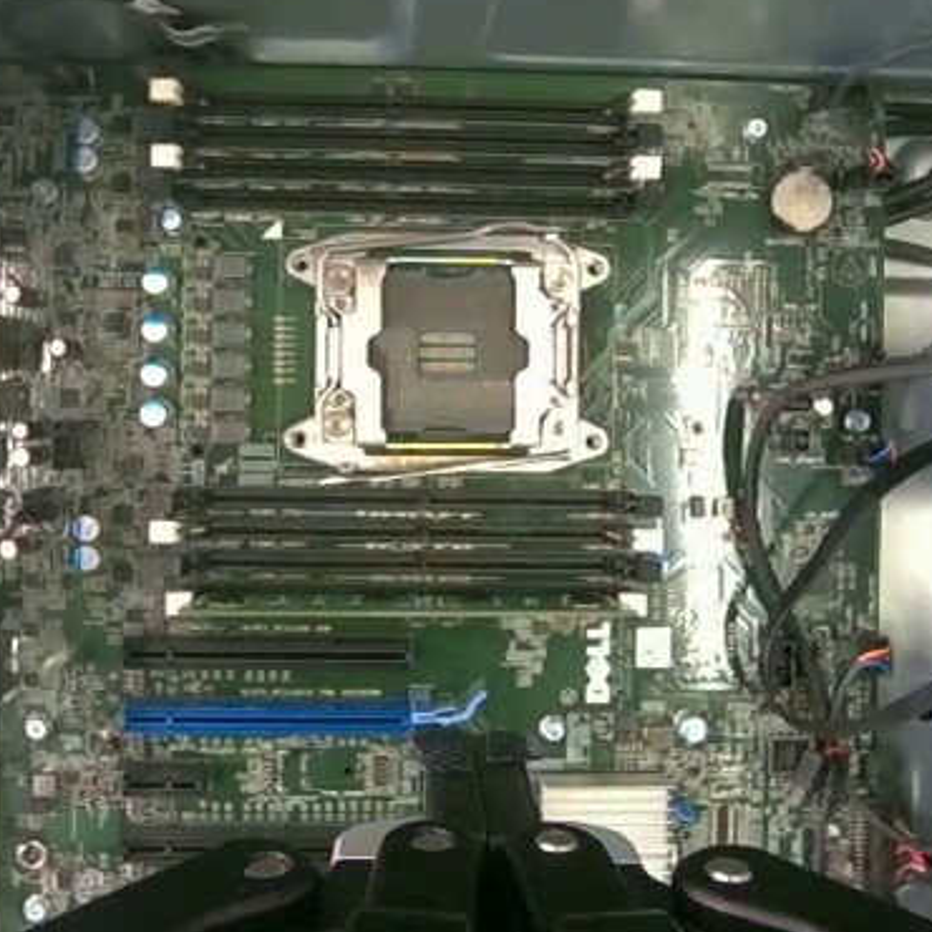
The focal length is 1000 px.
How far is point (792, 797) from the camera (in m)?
0.324
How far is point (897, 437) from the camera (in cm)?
32.7
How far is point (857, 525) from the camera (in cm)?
32.5
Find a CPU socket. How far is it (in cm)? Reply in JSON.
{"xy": [452, 331], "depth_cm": 31.9}
